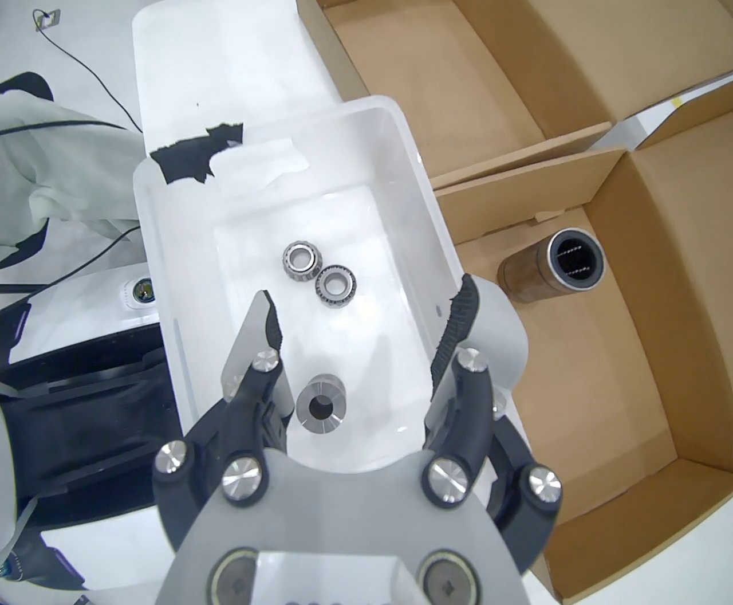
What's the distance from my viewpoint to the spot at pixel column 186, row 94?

304 mm

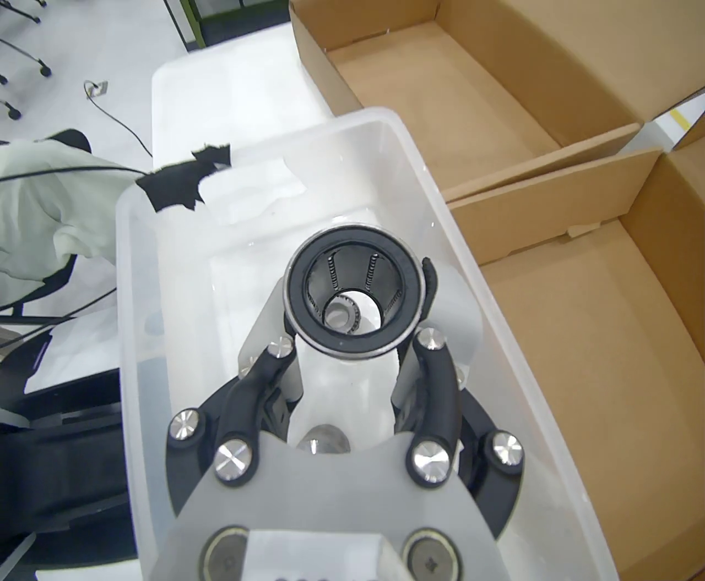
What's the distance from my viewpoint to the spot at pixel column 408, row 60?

321 mm

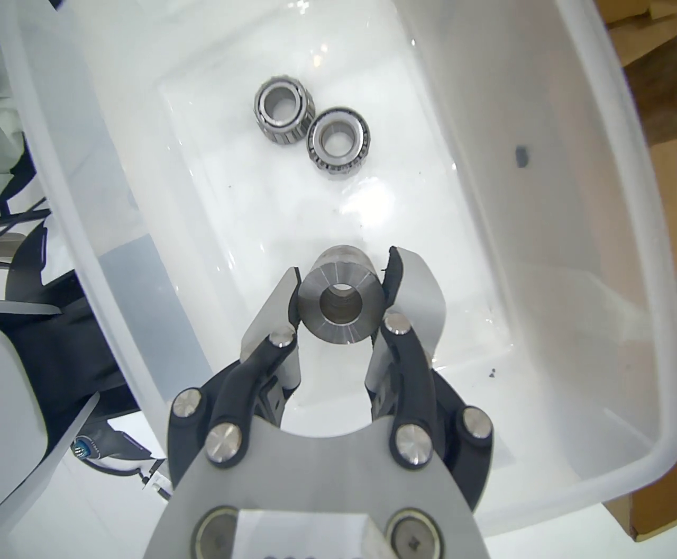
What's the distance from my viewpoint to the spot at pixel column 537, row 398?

173 mm

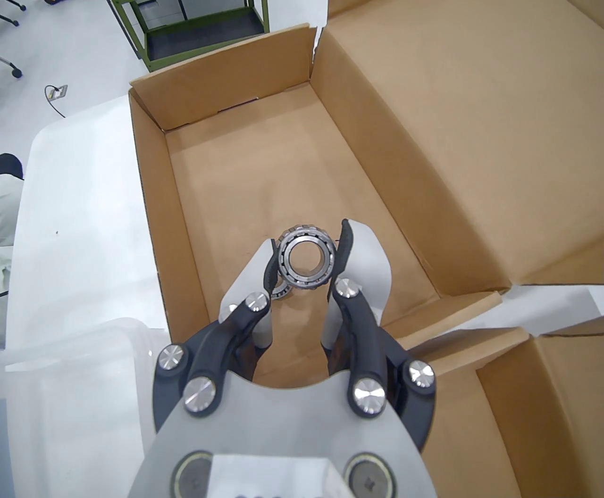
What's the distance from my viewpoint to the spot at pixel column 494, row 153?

151 mm

